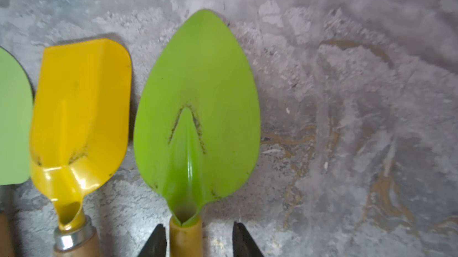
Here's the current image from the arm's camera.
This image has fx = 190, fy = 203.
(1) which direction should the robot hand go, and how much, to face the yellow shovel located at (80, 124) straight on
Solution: 2.7 inches to the left / 1.7 inches up
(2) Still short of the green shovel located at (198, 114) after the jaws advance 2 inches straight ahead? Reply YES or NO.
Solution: NO
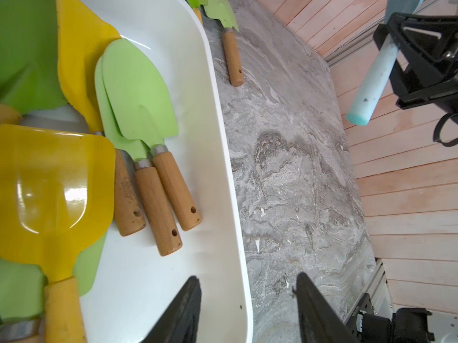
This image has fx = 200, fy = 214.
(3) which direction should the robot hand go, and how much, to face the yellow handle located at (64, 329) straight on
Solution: 4.7 inches to the left / 2.2 inches down
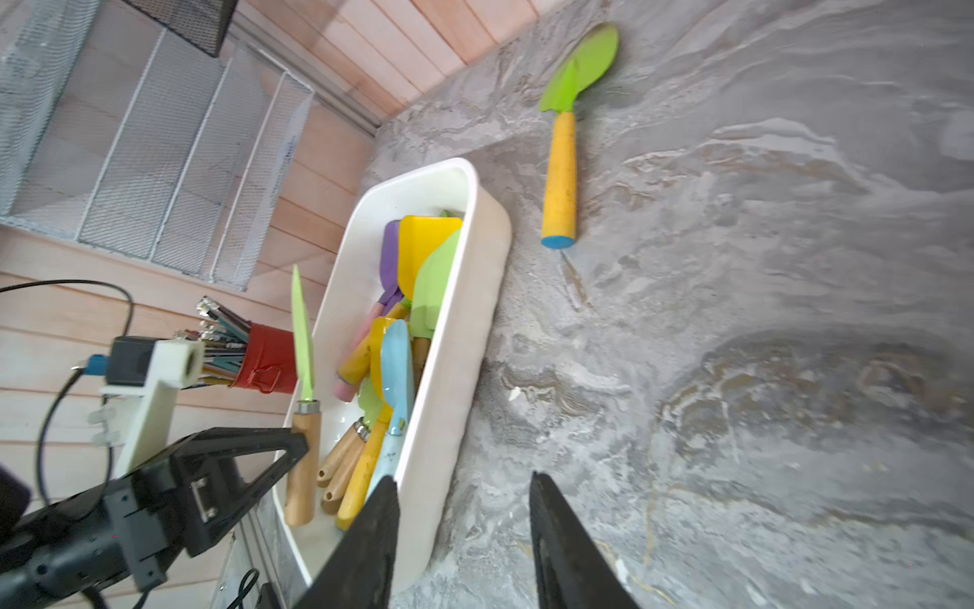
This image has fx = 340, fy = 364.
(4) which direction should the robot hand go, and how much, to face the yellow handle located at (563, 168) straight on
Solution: 2.8 inches to the right / 2.2 inches up
